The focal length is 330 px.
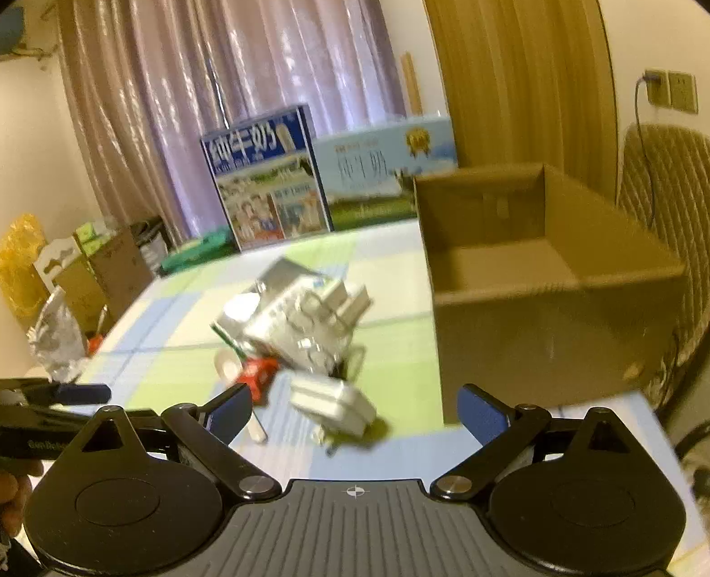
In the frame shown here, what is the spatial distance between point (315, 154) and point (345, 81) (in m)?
0.978

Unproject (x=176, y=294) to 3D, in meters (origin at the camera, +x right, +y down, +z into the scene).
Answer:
(-0.370, 0.009, 0.632)

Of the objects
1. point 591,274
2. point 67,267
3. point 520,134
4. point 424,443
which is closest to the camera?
point 424,443

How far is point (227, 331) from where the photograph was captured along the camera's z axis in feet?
1.339

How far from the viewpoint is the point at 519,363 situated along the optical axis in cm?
22.0

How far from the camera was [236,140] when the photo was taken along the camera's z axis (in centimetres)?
59.9

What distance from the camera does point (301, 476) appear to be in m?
0.251

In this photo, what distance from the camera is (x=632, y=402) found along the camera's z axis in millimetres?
217

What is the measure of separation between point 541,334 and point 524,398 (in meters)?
0.069

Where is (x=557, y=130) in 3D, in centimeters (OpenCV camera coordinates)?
(50.5, -40.3, 67.0)

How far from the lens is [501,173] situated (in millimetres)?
449

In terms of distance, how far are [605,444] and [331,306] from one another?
14.04 inches

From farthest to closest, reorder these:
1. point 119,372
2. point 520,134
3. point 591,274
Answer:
point 520,134, point 119,372, point 591,274

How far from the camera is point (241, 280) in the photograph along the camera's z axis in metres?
0.617

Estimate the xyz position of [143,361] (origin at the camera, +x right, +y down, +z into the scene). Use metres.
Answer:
(-0.338, 0.112, 0.455)

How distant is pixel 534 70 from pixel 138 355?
1017 mm

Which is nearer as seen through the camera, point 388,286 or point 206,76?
point 388,286

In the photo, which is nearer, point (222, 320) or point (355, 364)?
point (355, 364)

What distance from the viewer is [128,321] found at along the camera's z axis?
0.581 meters

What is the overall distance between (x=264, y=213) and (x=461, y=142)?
18.70 inches

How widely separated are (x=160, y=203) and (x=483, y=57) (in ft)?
5.421

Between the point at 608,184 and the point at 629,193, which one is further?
the point at 608,184

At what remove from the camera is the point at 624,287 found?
6.88 inches
